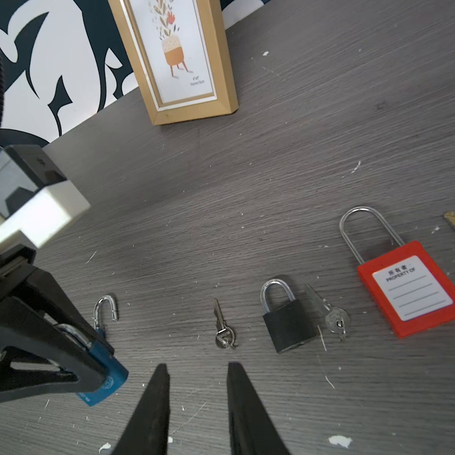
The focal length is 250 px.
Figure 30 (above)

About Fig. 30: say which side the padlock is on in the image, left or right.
right
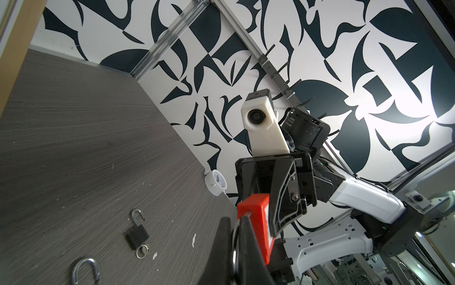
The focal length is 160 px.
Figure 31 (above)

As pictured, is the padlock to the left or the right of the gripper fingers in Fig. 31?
left
